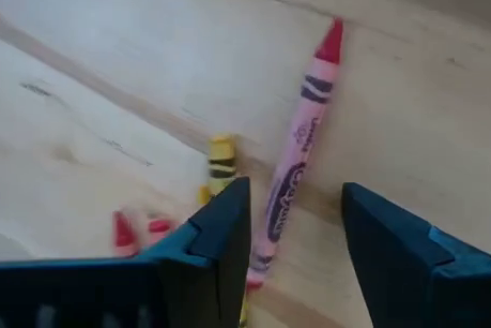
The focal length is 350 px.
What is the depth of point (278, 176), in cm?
11.6
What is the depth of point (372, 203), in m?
0.089
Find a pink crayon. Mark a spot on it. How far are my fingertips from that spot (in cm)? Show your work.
Where the fingertips would meet: pixel (306, 194), depth ≈ 10.9 cm
Pink crayon: pixel (320, 77), depth ≈ 10.6 cm
Forward = object depth - fingertip depth = 10.6 - 10.9 = -0.3 cm
Right of the fingertips ≈ 0.4 cm
Down from the fingertips ≈ -3.6 cm
Straight-line distance = √(forward² + right² + down²) = √((-0.3)² + 0.4² + (-3.6)²) = 3.6 cm
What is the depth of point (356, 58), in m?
0.106
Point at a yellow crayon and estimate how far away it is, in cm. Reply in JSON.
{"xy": [221, 145], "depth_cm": 12.0}
